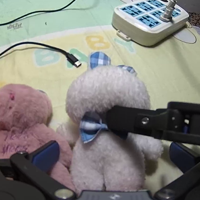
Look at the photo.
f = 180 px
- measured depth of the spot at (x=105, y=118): 14 cm
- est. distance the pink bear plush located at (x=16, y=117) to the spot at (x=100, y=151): 8 cm
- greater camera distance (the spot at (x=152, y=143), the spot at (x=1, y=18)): The spot at (x=1, y=18)
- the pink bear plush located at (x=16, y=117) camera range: 14 cm
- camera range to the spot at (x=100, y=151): 14 cm
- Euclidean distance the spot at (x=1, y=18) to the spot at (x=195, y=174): 39 cm
